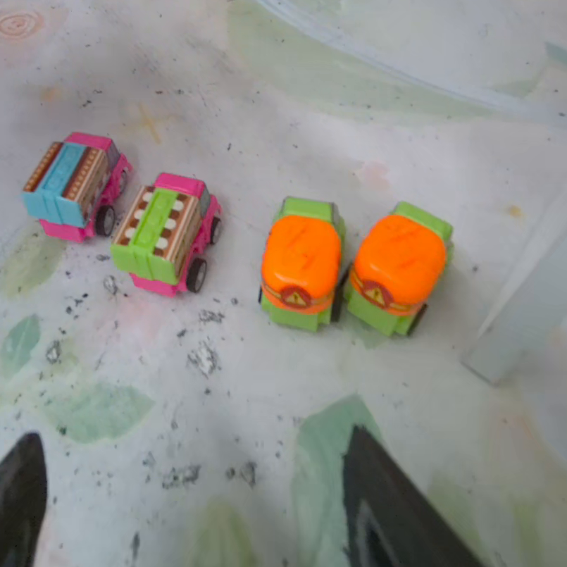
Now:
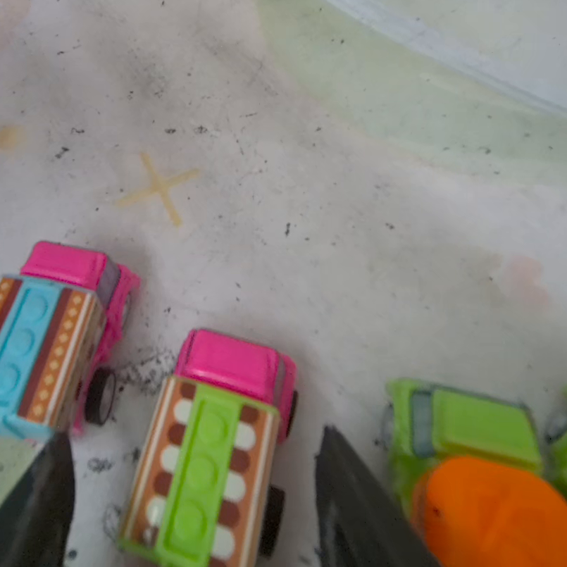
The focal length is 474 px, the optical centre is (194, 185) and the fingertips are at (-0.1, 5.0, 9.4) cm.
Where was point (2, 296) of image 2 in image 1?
[53, 149]
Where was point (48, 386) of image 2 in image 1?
[77, 186]
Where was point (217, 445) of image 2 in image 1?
[164, 208]
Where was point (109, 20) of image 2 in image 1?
[122, 26]
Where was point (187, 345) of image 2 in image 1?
[154, 180]
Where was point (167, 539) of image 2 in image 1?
[134, 242]
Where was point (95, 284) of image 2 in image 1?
[105, 148]
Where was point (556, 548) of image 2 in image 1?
[324, 250]
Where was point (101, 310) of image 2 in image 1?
[108, 165]
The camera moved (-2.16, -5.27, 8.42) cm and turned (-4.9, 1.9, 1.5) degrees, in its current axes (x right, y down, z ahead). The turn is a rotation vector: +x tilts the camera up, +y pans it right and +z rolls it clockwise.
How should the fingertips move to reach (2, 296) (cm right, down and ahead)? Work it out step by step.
Same point in image 1: (53, 149)
Lens distortion: small
Corrected for the turn = (53, 149) rotated by (4.9, -1.9, -1.5) degrees = (33, 111)
Disparity in y = 111 - 296 = -185 px
Pixels from centre = 111 - 185 = -74 px
Depth = (focal length * move down - pixels from centre * move ahead) / disparity = (474 * (-5.27) - (-74) * 8.42) / (-185) = (-2497.98 - (-623.08)) / (-185) = -1874.9 / (-185) = 10.1 cm
Right of the camera ~ -4.1 cm
Down from the camera ~ 2.2 cm
From the fingertips = (right, down, depth) - fingertips = (-4.1, 2.2, 10.1) - (-0.1, 5.0, 9.4) = (-4.0, -2.8, 0.7) cm
Is that point where the fingertips would close? no
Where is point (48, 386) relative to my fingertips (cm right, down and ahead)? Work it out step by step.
Same point in image 1: (77, 186)
Lens distortion: small
Corrected for the turn = (77, 186) rotated by (4.9, -1.9, -1.5) degrees = (59, 149)
Disparity in y = 149 - 386 = -237 px
Pixels from centre = 149 - 185 = -36 px
Depth = (focal length * move down - pixels from centre * move ahead) / disparity = (474 * (-5.27) - (-36) * 8.42) / (-237) = (-2497.98 - (-303.12)) / (-237) = -2194.86 / (-237) = 9.3 cm
Right of the camera ~ -2.8 cm
Down from the camera ~ 3.7 cm
From the fingertips = (right, down, depth) - fingertips = (-2.8, 3.7, 9.3) - (-0.1, 5.0, 9.4) = (-2.7, -1.3, -0.1) cm
Is that point where the fingertips would close? maybe
